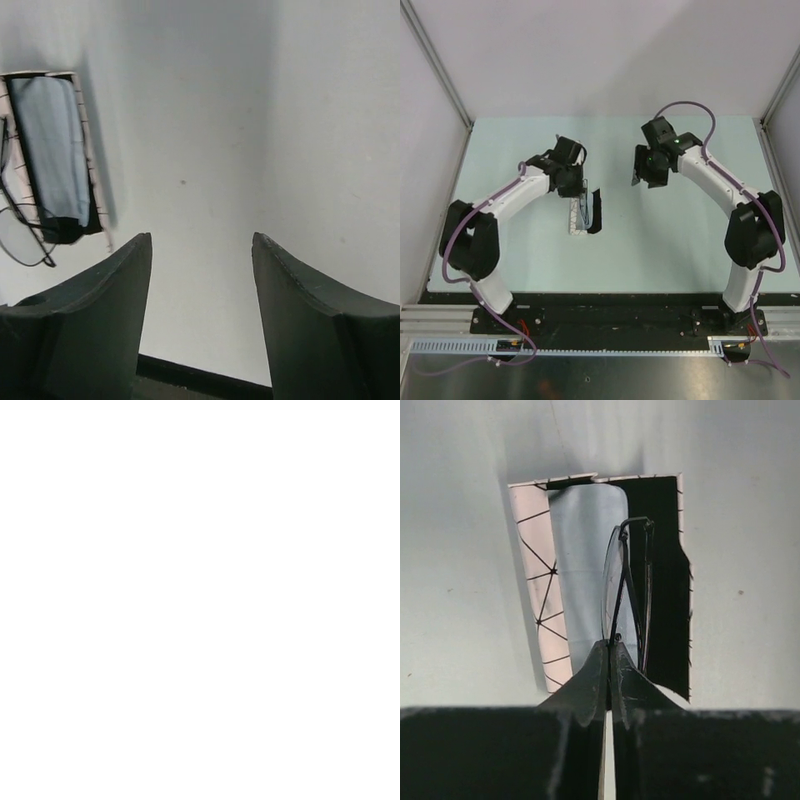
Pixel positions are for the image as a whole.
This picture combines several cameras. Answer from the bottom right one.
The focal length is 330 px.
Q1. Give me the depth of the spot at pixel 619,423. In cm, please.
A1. About 20.3 cm

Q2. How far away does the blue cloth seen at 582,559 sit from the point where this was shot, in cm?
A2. About 22.6 cm

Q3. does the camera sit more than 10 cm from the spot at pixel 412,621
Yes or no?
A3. Yes

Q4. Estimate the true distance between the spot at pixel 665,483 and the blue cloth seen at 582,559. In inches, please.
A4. About 2.9 in

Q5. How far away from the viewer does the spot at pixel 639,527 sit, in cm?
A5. About 21.3 cm

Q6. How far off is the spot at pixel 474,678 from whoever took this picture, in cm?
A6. About 24.5 cm

